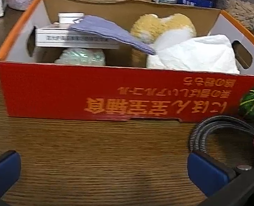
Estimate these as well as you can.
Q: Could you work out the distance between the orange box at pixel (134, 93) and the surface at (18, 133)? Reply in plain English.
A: Around 0.124 m.
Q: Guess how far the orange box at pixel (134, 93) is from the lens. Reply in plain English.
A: About 0.253 m.
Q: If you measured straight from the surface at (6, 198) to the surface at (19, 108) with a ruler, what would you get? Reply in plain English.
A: Roughly 0.100 m.
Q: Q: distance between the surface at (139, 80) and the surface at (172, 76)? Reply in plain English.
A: It's about 0.031 m.
